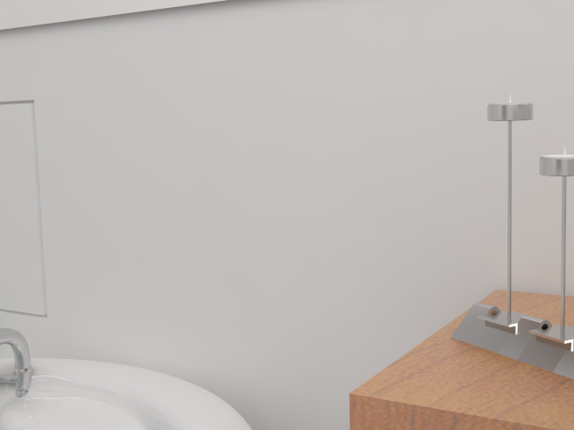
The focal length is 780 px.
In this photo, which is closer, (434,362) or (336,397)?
(434,362)

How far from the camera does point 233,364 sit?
40.3 inches

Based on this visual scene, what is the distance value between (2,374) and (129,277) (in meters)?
0.21

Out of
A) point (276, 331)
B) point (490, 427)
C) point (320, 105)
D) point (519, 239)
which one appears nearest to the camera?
point (490, 427)

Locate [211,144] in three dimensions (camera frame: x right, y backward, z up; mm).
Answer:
(-98, -1000, 91)

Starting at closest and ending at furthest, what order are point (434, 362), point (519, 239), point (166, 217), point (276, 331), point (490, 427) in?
point (490, 427)
point (434, 362)
point (519, 239)
point (276, 331)
point (166, 217)

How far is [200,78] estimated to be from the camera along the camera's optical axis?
997 millimetres

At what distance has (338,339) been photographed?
3.08 ft

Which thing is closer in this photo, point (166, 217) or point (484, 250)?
point (484, 250)

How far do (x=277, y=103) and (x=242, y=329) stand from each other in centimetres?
29

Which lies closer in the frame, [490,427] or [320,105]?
[490,427]

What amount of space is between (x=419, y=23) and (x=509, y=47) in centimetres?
10

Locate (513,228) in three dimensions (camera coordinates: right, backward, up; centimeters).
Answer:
(24, -82, -1)

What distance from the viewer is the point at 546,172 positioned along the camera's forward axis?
566 mm

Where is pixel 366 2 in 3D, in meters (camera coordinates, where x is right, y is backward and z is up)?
(0.09, -0.87, 0.24)

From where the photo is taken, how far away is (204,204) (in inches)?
40.0

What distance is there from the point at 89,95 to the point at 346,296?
473 mm

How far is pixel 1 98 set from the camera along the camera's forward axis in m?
1.19

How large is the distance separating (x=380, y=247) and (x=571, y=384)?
38 centimetres

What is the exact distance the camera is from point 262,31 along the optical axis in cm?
94

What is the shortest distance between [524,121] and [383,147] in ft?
0.51

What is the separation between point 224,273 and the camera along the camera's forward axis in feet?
3.33

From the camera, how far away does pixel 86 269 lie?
1.14m
